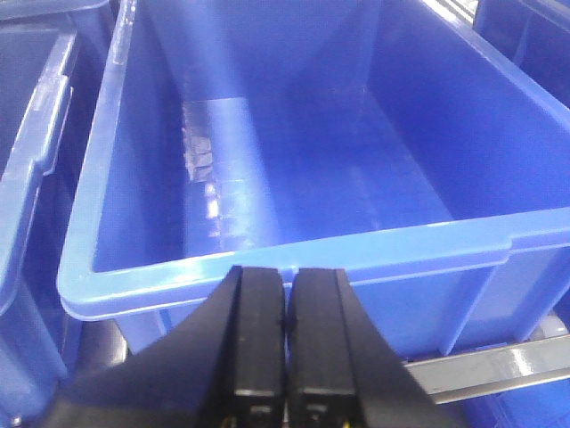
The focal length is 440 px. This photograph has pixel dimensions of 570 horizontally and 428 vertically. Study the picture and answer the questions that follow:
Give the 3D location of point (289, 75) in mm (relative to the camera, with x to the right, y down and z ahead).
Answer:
(22, -178, 655)

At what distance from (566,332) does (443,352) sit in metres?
0.12

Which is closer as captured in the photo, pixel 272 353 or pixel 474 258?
pixel 272 353

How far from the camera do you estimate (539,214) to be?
25.7 cm

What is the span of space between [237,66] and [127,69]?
0.846 feet

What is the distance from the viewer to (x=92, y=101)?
0.47 meters

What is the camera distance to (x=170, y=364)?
0.232 ft

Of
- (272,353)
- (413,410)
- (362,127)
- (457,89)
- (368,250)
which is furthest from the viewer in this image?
(362,127)

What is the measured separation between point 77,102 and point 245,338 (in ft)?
1.25

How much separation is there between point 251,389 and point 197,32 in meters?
0.58

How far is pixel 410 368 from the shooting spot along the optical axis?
1.113 feet

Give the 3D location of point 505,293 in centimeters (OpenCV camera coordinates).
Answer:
(15.9, 6.9, 30.6)

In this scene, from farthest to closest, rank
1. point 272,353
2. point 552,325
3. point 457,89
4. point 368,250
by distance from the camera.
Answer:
point 457,89
point 552,325
point 368,250
point 272,353

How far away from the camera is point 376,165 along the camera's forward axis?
550 mm

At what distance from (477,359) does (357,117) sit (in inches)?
14.72

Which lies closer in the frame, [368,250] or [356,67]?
[368,250]

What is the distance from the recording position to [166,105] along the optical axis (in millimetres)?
590

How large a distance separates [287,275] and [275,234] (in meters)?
0.24

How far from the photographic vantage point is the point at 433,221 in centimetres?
47.8

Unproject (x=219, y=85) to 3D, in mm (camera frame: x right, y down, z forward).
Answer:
(-82, -161, 648)

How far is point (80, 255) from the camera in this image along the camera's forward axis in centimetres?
23.4

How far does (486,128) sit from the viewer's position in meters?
0.41

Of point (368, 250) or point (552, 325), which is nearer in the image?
point (368, 250)
